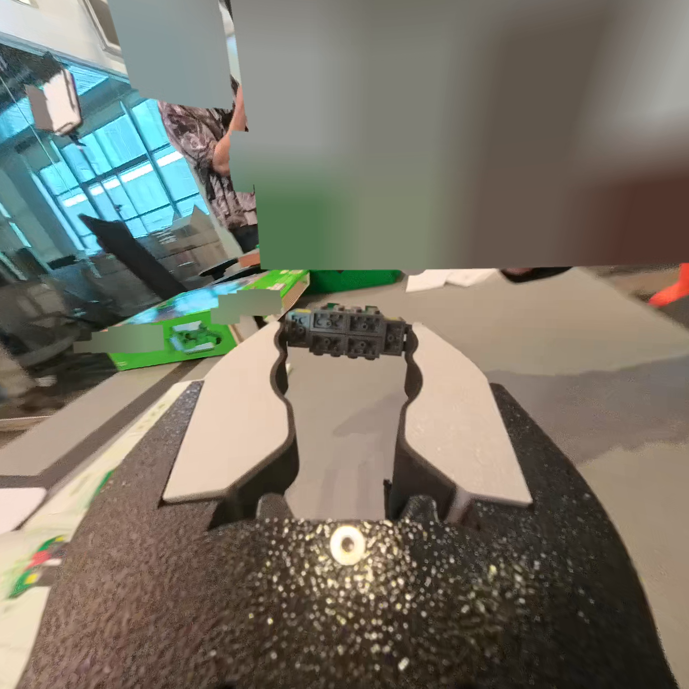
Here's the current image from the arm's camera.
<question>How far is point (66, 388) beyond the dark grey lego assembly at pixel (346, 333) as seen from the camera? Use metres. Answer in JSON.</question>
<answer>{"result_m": 2.35}</answer>
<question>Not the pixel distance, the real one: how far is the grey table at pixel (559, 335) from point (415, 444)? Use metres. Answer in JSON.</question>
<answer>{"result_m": 0.28}</answer>
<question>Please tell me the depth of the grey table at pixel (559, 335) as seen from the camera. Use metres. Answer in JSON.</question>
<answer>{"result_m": 0.28}</answer>
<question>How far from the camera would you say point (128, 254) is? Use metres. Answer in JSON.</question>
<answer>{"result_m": 1.00}</answer>
